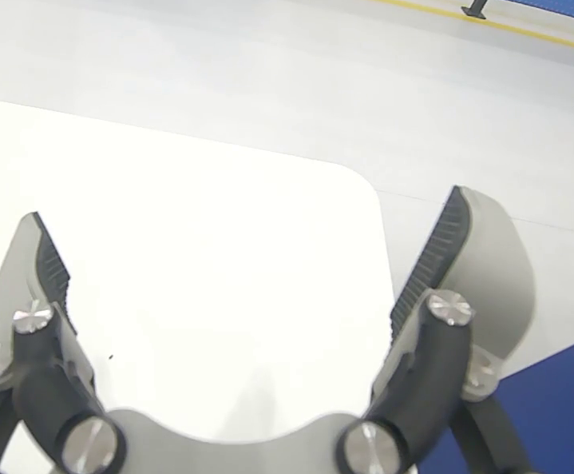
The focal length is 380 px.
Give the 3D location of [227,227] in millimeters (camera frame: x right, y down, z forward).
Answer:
(-53, -10, 370)

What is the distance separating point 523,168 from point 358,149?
720 millimetres

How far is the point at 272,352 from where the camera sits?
1.029 ft

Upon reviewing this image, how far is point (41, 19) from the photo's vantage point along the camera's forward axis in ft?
5.412

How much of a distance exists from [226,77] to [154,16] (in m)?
0.665

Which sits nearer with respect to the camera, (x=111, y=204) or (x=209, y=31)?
(x=111, y=204)

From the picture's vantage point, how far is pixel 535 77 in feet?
7.431

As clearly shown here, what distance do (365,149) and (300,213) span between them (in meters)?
1.272

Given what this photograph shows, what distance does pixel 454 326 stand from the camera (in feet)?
0.286

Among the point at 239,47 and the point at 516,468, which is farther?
the point at 239,47

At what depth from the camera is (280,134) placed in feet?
5.030

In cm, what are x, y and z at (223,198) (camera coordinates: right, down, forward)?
(-6.0, -4.0, 38.9)

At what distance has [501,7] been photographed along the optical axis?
8.635 feet

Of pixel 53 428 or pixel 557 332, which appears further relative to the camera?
pixel 557 332

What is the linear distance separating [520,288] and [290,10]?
252.0cm

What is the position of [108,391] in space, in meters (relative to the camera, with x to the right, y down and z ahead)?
(-0.123, 0.110, 0.263)

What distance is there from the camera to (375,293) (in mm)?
371

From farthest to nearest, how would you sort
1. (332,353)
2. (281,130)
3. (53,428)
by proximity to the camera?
(281,130)
(332,353)
(53,428)

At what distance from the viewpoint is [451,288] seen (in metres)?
0.096

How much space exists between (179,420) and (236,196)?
0.213 meters

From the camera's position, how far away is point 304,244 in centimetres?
38.3

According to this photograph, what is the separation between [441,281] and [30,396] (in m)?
0.092

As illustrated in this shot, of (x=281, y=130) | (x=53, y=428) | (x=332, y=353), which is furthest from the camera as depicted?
(x=281, y=130)
